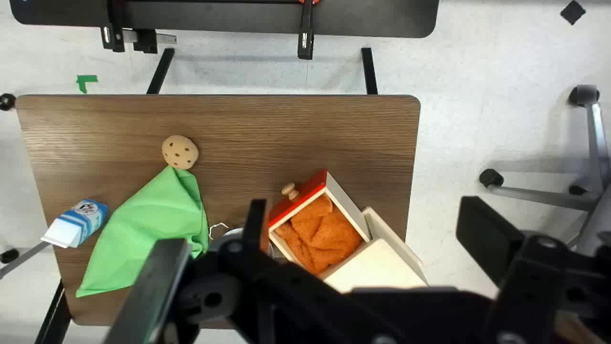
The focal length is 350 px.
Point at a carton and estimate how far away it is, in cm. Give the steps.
Position in the image: (80, 222)
Edge pixels: (53, 244), (101, 203)
Size in the image = √((101 − 53)² + (244 − 203)²) = 63 px
True size ≈ 9.4 cm
Distance from the camera = focal length × true size ÷ size in the image = 350 × 9.4 ÷ 63 = 52.2 cm
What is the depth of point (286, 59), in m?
1.140
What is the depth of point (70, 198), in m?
0.586
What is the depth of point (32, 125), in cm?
54.8
